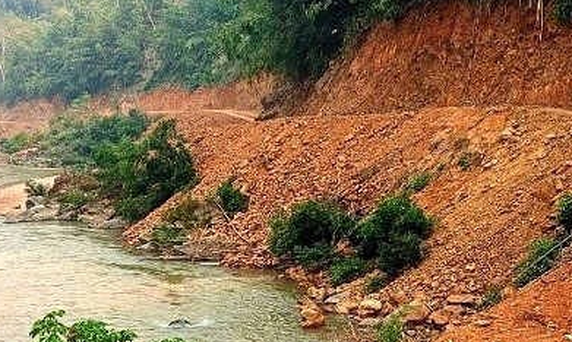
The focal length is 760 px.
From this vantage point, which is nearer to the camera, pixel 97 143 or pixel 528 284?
pixel 528 284

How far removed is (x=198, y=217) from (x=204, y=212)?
0.84 feet

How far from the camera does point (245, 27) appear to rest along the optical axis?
34542 millimetres

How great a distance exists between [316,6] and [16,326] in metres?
18.0

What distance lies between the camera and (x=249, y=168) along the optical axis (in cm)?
2536

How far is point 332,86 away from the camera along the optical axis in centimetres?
3066

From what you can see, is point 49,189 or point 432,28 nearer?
point 432,28

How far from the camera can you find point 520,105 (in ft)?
67.8

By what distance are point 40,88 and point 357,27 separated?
54023 millimetres

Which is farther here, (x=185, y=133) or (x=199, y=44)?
(x=199, y=44)

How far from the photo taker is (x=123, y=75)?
67772mm

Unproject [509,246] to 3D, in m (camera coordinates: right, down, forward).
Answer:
(4.17, 1.41, 14.13)

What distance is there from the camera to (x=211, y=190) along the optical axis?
82.5 ft

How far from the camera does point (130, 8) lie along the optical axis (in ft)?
220

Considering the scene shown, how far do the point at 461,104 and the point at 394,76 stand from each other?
3.90 meters

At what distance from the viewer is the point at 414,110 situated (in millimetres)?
24077

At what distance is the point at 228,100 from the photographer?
1979 inches

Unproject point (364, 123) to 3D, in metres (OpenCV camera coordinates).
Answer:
(2.43, -1.45, 23.56)

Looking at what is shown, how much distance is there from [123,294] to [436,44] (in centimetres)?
1361

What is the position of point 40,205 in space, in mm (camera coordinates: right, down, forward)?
(-10356, 1461, 32059)

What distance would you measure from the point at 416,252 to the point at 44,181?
29.0m

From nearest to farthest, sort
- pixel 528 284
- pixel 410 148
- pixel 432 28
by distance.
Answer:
1. pixel 528 284
2. pixel 410 148
3. pixel 432 28

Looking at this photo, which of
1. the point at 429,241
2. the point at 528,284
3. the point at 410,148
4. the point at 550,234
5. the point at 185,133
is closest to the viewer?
the point at 528,284
